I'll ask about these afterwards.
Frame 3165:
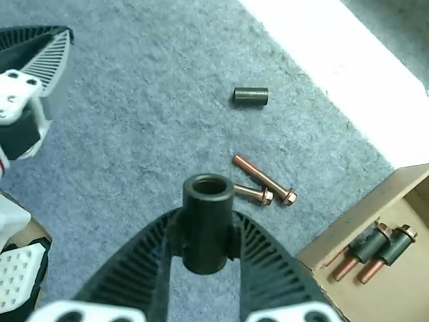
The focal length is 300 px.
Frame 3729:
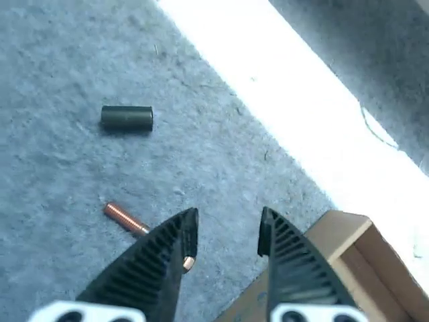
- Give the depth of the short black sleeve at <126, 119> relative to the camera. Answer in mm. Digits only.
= 212
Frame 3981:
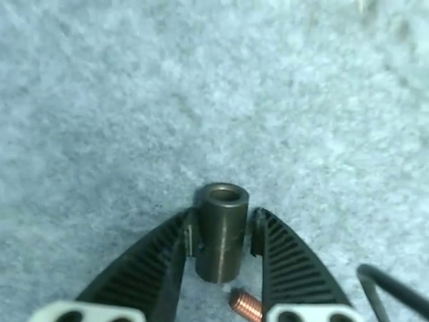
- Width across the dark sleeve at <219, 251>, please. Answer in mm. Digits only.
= 17
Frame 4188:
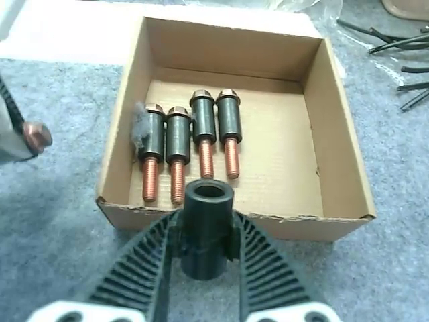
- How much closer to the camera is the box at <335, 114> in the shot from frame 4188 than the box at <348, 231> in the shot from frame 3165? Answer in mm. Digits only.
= 54
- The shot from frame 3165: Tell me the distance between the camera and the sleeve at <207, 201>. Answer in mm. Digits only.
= 98
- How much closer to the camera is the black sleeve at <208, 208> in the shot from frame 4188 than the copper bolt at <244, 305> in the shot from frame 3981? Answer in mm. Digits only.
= 26
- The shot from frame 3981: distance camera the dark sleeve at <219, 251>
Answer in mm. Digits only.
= 109
